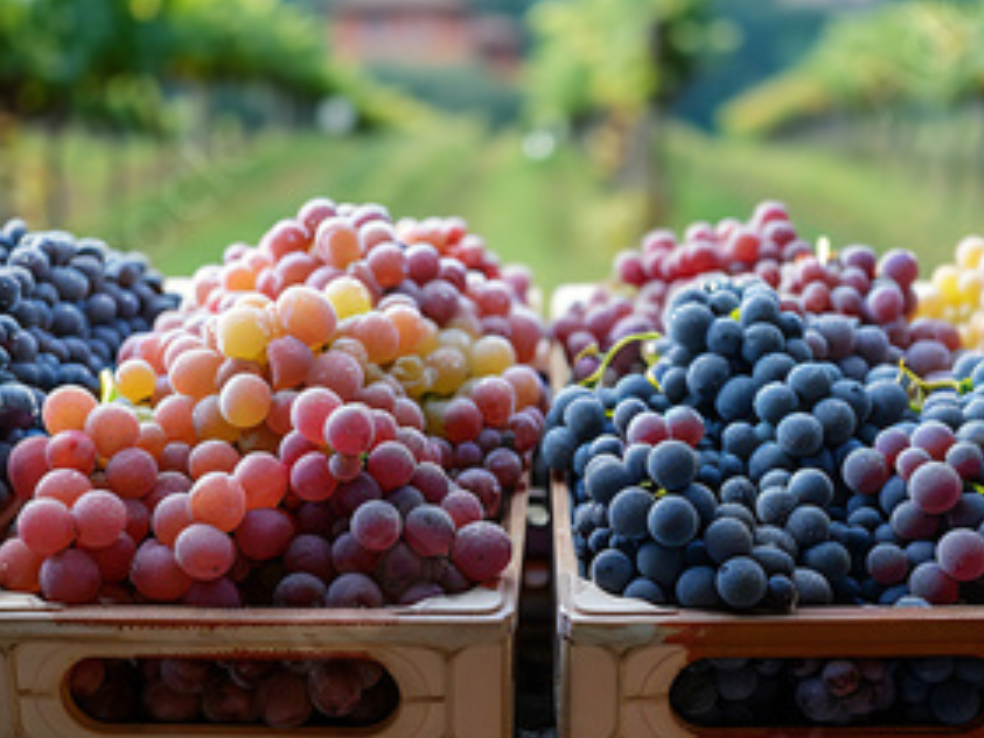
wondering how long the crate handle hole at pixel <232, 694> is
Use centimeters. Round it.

17 centimeters.

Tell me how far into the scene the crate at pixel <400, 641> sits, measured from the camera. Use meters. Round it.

0.85 meters.

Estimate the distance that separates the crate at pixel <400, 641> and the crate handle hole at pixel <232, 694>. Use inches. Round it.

4 inches.

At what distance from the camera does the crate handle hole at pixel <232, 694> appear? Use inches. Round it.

34 inches.

